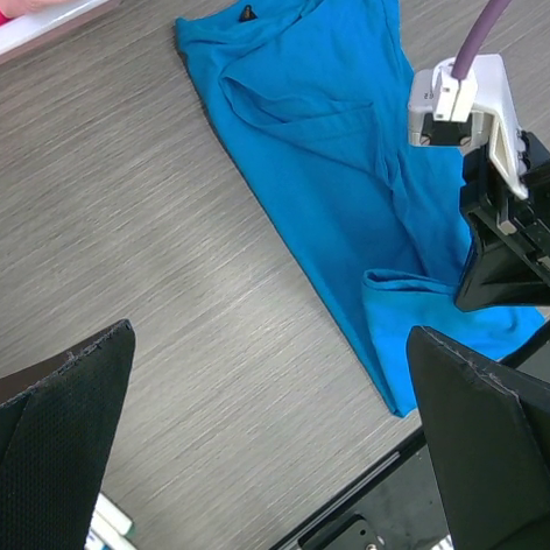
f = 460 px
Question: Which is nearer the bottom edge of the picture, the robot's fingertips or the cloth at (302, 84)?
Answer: The robot's fingertips are closer to the bottom edge than the cloth at (302, 84).

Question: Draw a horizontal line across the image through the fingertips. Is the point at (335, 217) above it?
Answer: Yes.

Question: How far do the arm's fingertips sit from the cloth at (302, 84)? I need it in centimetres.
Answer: Estimated at 32.9cm.

